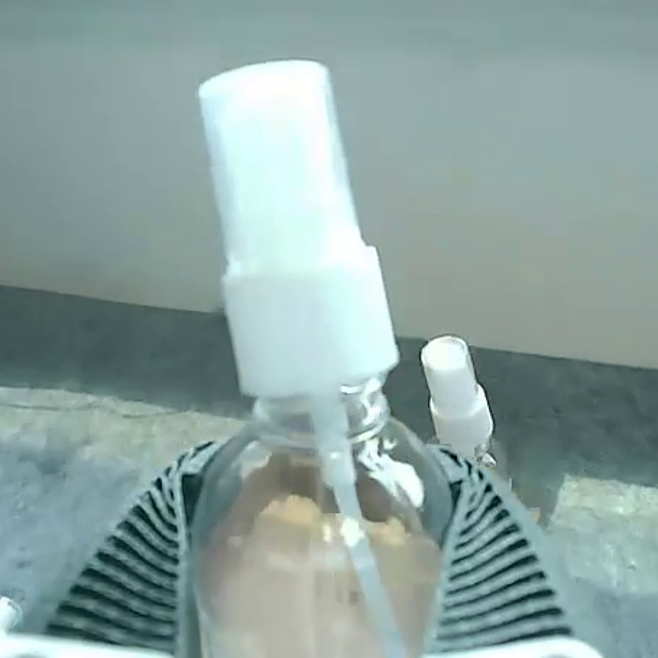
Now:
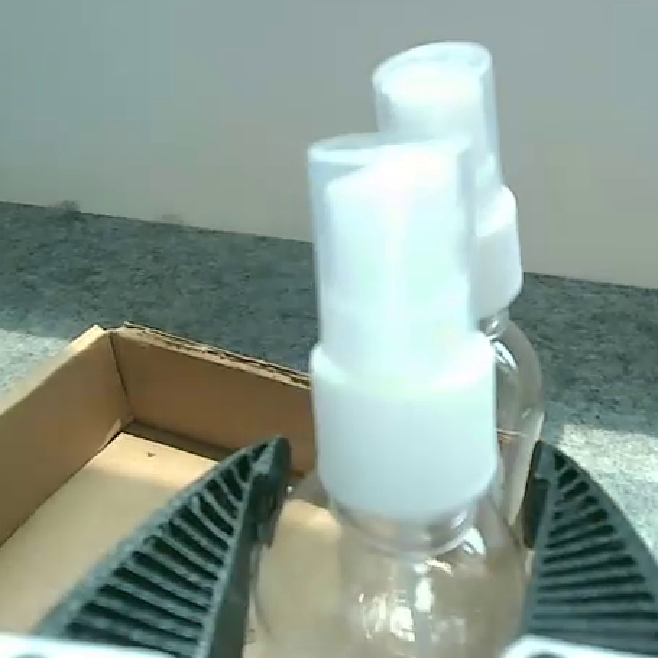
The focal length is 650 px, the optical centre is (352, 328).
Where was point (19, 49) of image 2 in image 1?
[190, 213]
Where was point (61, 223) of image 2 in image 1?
[219, 326]
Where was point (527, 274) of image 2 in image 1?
[547, 357]
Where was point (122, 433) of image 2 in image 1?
hidden
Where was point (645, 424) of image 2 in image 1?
[619, 473]
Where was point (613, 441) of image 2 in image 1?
[595, 486]
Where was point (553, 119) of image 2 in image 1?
[557, 258]
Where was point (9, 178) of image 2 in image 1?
[177, 292]
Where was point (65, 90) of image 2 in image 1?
[220, 238]
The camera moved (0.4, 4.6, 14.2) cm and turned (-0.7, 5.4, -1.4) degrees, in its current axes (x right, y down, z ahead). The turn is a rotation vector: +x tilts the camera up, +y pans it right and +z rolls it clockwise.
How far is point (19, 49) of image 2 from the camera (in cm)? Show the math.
Match in image 1: (190, 213)
Lens distortion: small
With the camera's turn undone = (190, 213) rotated by (0.7, -5.4, 1.4) degrees = (126, 197)
Shift in y = 197 - 49 = 148 px
Pixels from centre = 197 - 328 = -131 px
Depth = (focal length * move down - pixels from centre * move ahead) / shift = (650 * 4.6 - (-131) * 14.2) / 148 = (2990 - (-1860.2)) / 148 = 4850.2 / 148 = 32.8 cm
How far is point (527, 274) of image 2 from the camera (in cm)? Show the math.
Match in image 1: (547, 357)
Lens distortion: small
With the camera's turn undone = (547, 357) rotated by (0.7, -5.4, 1.4) degrees = (481, 352)
Shift in y = 352 - 274 = 78 px
Pixels from centre = 352 - 328 = 24 px
Depth = (focal length * move down - pixels from centre * move ahead) / shift = (650 * 4.6 - 24 * 14.2) / 78 = (2990 - 340.8) / 78 = 2649.2 / 78 = 34.0 cm
